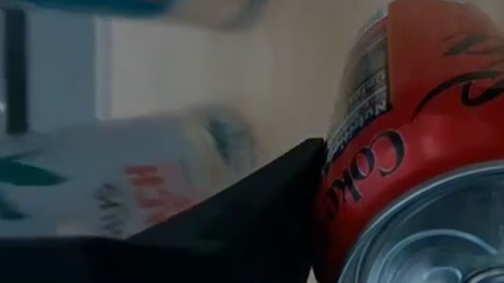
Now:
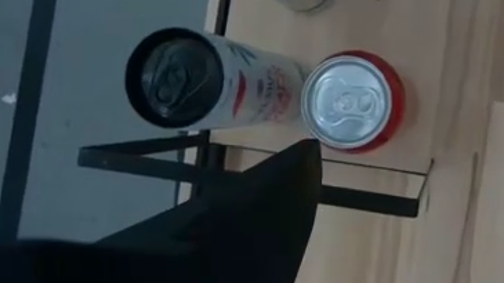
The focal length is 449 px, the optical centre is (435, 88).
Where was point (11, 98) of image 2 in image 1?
[1, 106]
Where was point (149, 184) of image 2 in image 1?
hidden
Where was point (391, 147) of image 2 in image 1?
hidden
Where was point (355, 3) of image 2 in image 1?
[307, 5]
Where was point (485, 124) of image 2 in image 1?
out of view
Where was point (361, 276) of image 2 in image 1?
out of view
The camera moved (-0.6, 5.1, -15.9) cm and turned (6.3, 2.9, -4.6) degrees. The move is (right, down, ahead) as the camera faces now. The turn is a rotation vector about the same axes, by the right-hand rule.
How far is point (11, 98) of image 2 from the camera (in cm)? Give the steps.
Same point in image 1: (1, 106)
Lens distortion: too large to triangulate
Depth by eye ~ 131.3 cm
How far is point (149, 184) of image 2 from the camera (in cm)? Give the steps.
Same point in image 1: hidden, so can't triangulate
Depth by eye ~ 128.0 cm
